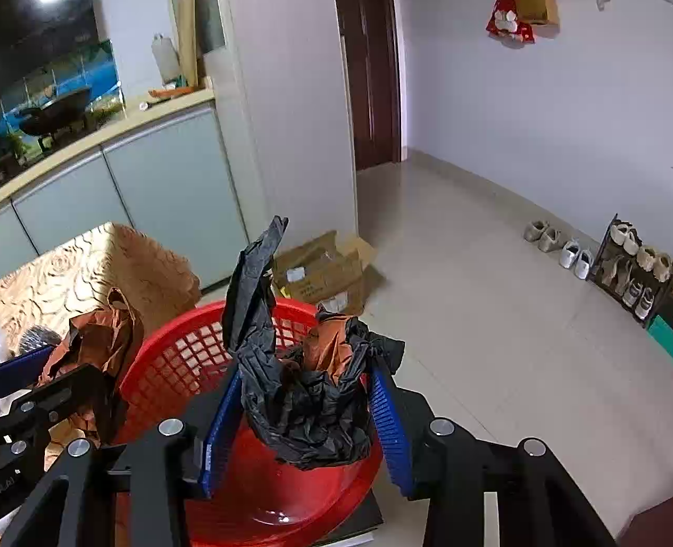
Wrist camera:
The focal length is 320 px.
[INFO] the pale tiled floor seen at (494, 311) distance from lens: 1.11 m.
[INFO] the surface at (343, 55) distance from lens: 0.75 m.
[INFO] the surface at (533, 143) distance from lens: 1.37 m.
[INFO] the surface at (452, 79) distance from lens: 1.59 m.
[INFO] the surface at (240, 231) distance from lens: 1.20 m.
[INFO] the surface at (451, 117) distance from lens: 1.76 m.
